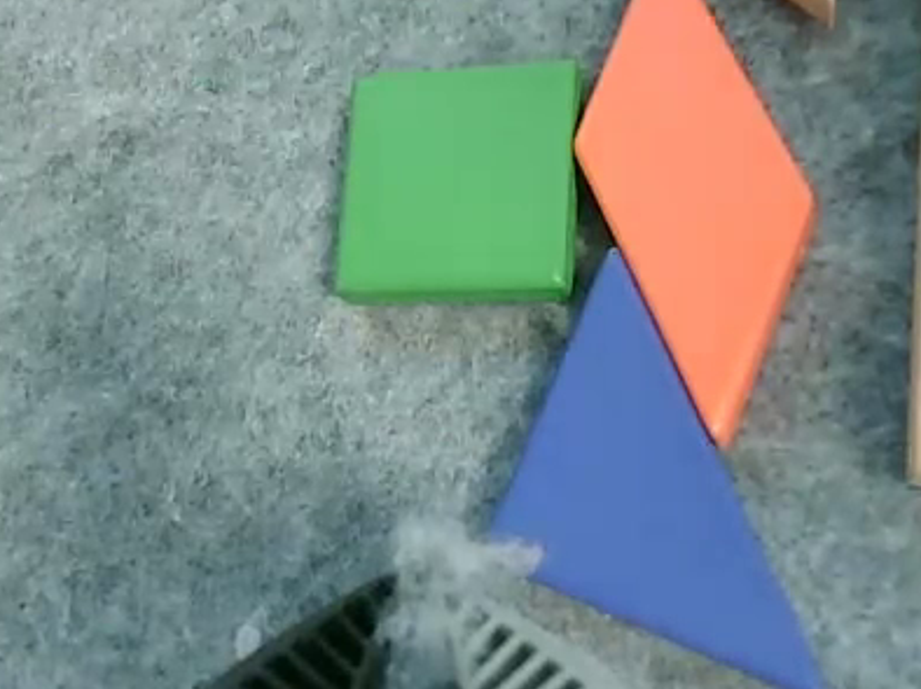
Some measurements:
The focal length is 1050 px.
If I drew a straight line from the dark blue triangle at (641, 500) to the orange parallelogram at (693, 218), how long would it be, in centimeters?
approximately 3.9cm

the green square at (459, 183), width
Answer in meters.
approximately 0.037m

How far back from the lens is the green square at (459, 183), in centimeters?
approximately 15.6cm

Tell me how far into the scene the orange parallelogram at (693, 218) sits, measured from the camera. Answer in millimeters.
approximately 143mm

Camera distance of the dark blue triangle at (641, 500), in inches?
approximately 5.4in

